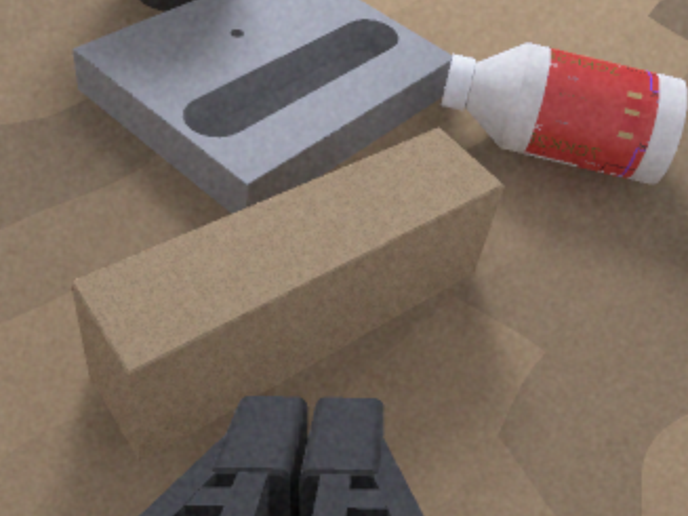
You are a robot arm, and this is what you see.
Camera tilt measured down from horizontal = 49°
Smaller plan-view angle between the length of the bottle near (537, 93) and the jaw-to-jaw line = 10°
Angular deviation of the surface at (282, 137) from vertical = 90°
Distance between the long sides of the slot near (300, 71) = 3 centimeters
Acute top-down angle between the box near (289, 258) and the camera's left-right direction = 36°
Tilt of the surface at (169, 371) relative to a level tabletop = 90°
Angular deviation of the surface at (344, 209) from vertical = 90°
